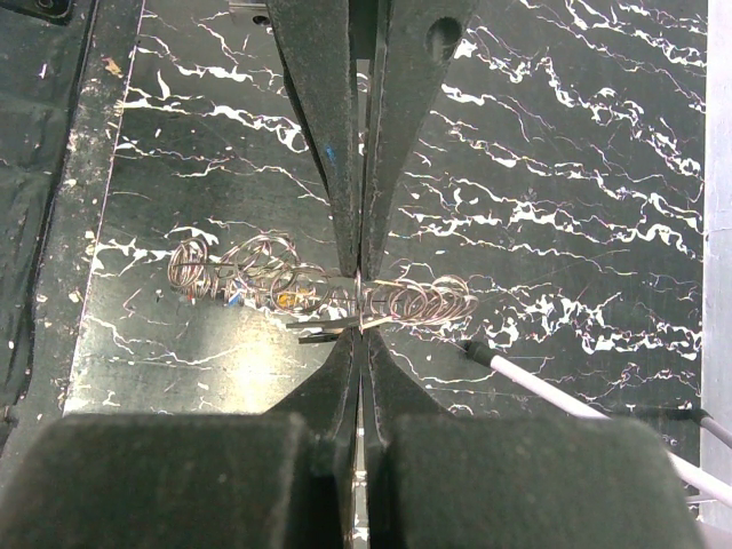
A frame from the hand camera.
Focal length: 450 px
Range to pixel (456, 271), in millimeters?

446 mm

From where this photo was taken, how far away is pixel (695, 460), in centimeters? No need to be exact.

56 cm

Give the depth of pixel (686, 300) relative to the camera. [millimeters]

580 mm

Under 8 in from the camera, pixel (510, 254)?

no

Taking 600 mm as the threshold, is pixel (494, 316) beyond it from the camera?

no

